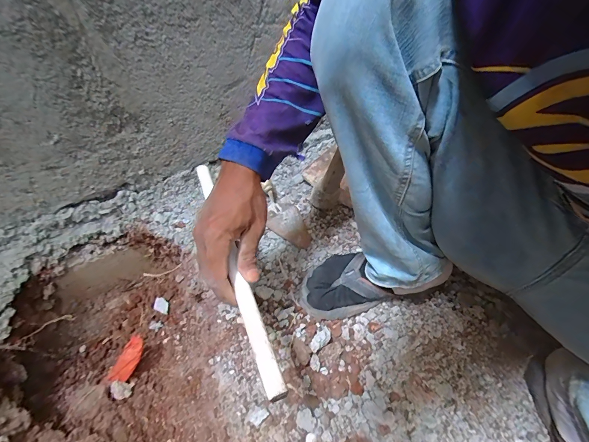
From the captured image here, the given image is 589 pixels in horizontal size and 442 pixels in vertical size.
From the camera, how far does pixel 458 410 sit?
1.348 feet

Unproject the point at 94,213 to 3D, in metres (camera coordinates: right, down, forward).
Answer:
(-0.387, -0.015, 0.580)

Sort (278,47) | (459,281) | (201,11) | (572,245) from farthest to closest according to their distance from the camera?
(459,281), (201,11), (278,47), (572,245)

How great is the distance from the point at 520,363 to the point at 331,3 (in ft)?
1.845

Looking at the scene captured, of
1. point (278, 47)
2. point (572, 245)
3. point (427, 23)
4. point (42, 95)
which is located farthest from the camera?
point (42, 95)

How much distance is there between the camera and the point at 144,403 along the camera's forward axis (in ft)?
1.660

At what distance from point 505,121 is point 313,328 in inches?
14.73

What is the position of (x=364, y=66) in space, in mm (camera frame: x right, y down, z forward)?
(55, -120, 233)

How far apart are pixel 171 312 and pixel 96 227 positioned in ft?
0.778

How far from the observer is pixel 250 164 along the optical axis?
1.124ft

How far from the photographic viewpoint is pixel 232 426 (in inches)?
15.90

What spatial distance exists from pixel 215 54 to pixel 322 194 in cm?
33.1

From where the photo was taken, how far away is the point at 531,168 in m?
0.276

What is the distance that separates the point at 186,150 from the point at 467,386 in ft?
2.129

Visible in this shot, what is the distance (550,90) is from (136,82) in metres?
0.544

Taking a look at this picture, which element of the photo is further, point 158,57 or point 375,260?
point 158,57

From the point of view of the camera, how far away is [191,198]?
655 millimetres

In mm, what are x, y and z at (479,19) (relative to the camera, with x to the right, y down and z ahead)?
(118, -128, 191)

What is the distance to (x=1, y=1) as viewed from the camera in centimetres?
34.5

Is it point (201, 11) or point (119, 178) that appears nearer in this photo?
point (201, 11)

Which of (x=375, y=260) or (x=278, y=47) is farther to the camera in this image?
(x=375, y=260)

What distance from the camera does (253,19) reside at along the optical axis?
54.6cm

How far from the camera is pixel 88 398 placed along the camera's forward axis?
0.489m
